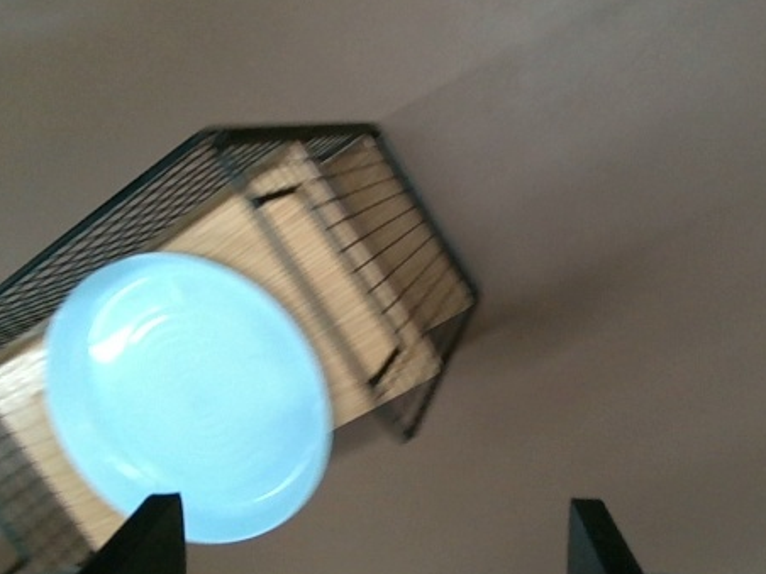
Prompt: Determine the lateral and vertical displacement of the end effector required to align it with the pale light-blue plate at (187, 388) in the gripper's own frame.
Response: 12.2 centimetres to the left, 2.7 centimetres down

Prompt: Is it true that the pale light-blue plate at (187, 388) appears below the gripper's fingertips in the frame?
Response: no

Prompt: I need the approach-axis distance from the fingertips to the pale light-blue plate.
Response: 20.5 centimetres

